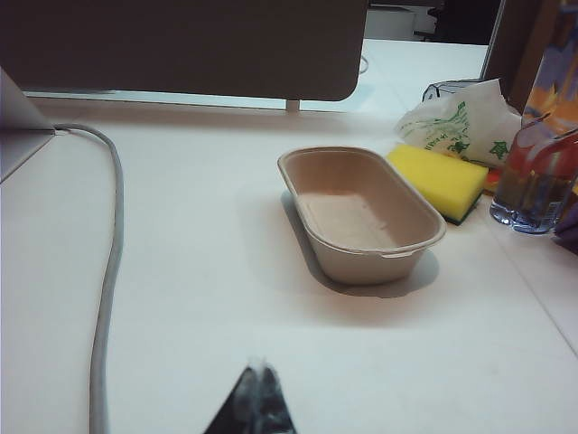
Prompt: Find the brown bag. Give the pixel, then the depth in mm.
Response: Not in view

Prompt: Point to a tan paper tray.
Response: (x=356, y=212)

Prompt: How distant is point (x=229, y=52) from point (x=404, y=256) (mm)? Number only.
Response: 455

